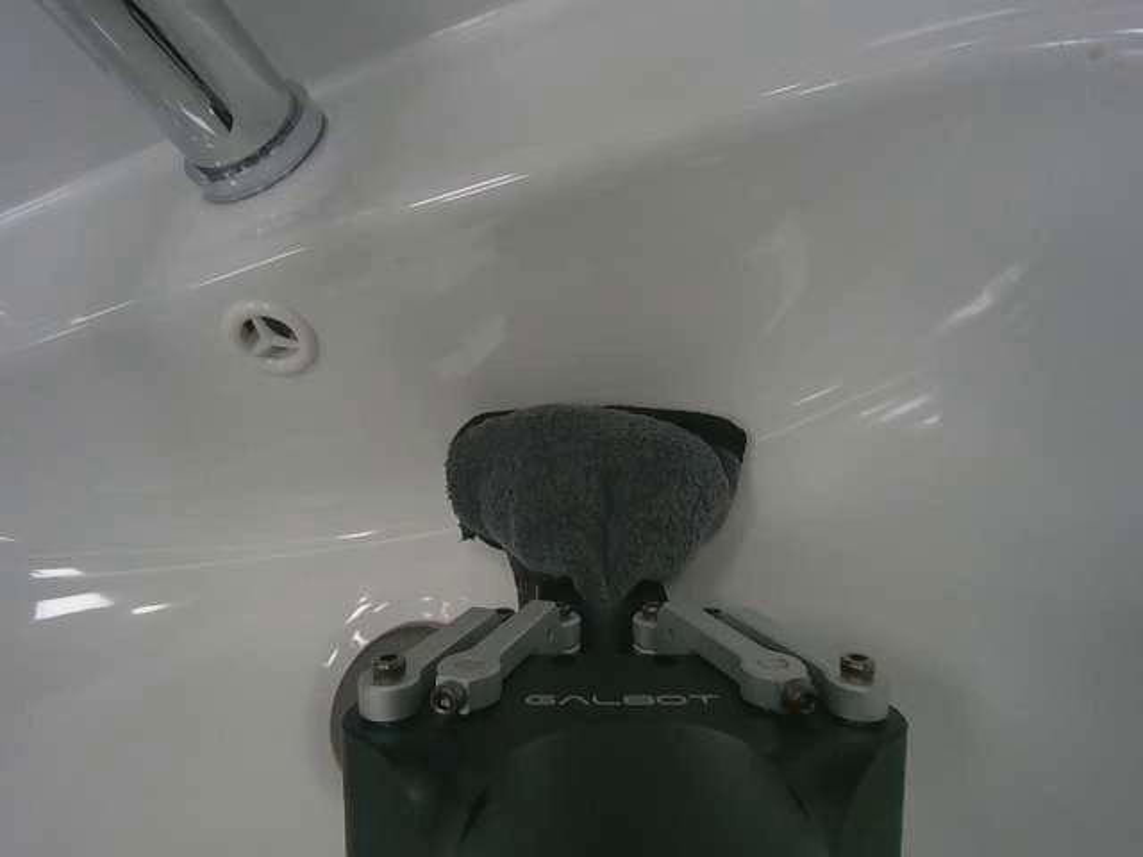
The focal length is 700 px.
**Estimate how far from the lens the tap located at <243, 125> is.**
22.0 cm

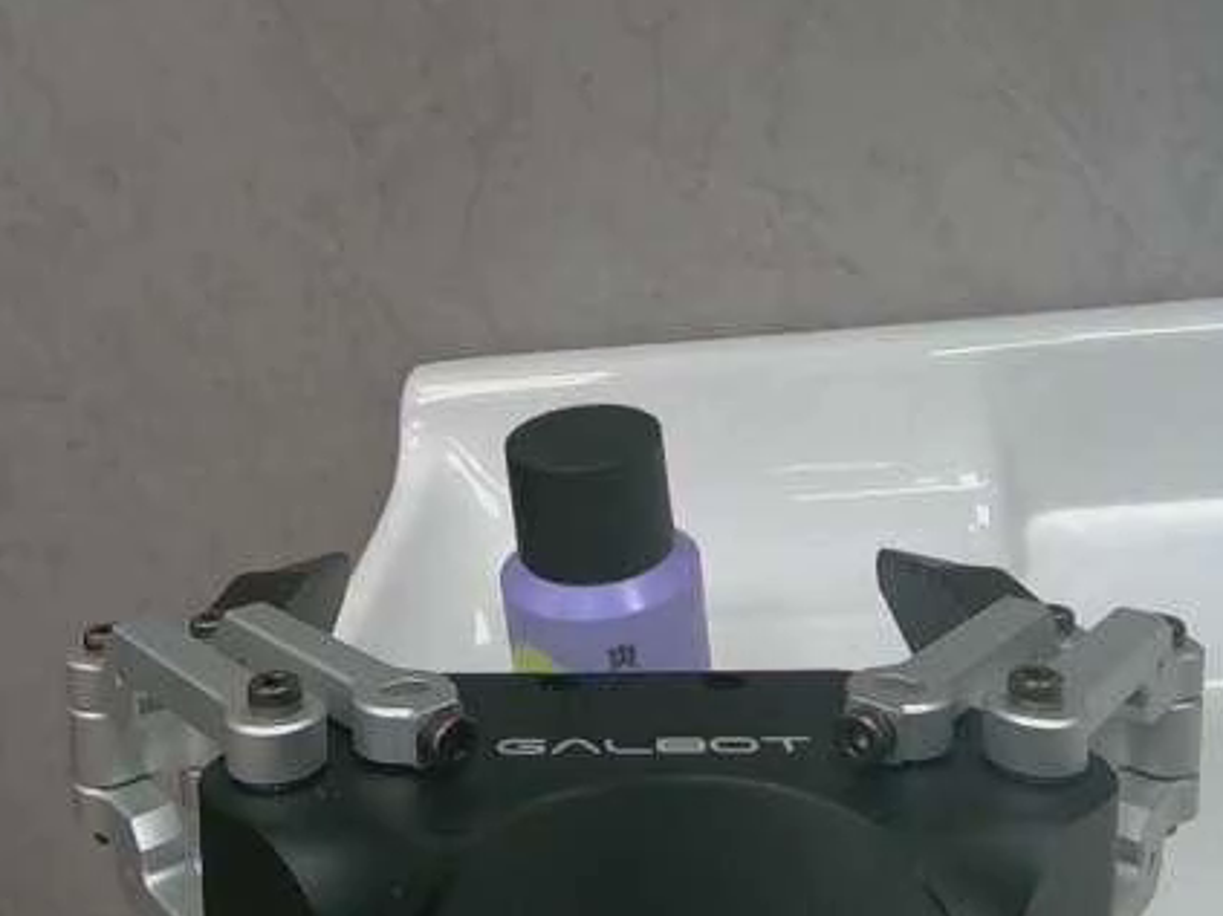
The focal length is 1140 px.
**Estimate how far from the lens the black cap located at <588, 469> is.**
22.8 cm

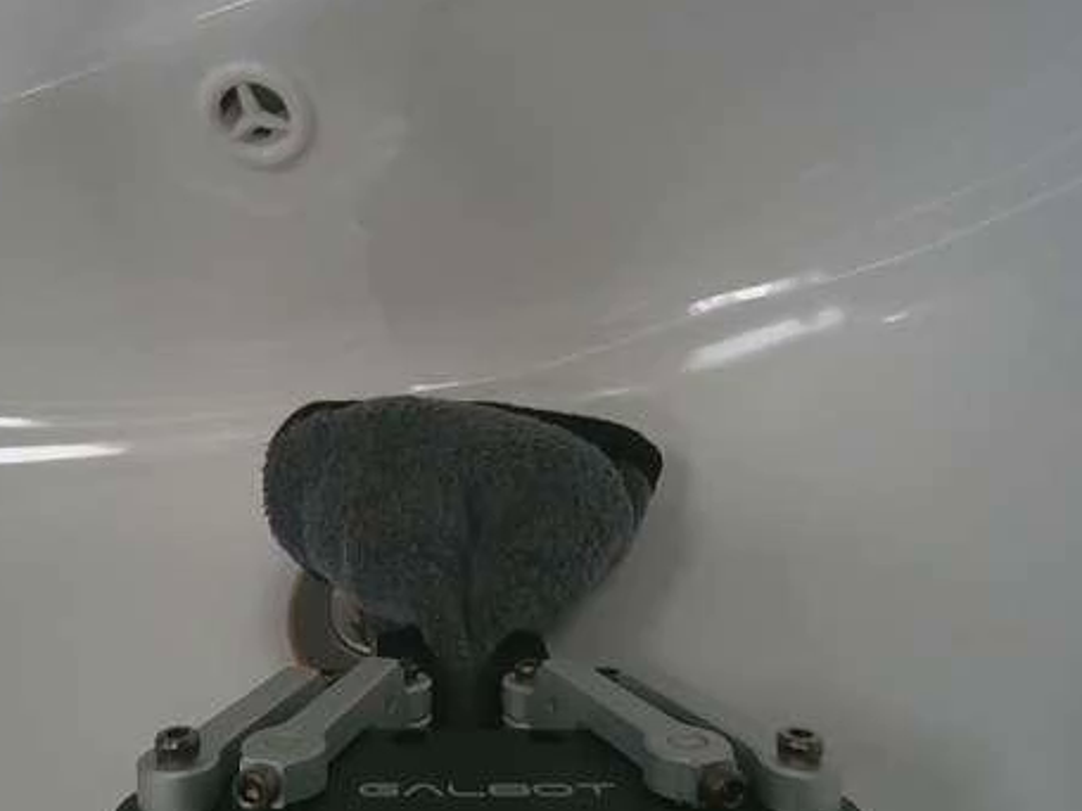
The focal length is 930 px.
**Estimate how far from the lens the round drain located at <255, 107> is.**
23.4 cm

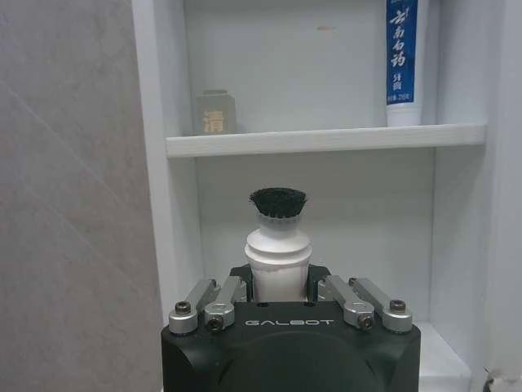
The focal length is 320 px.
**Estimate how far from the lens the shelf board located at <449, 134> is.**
25.7 cm

